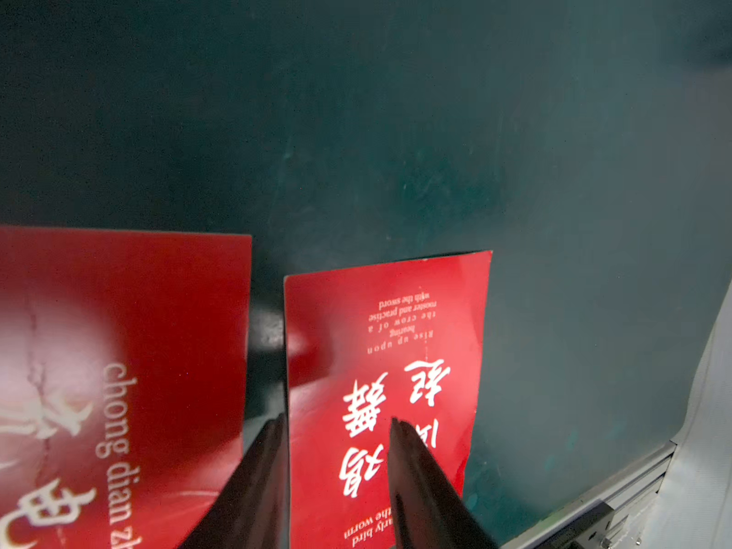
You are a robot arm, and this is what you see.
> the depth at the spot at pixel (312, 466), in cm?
11.9 centimetres from the camera.
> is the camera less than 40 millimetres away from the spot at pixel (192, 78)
No.
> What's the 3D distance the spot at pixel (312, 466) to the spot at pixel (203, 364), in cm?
Looks like 6.1 centimetres.
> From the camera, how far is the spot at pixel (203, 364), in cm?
Roughly 8.8 centimetres.
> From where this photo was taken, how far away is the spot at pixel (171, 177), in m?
Approximately 0.073 metres.
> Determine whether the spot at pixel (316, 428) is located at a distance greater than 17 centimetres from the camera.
No.
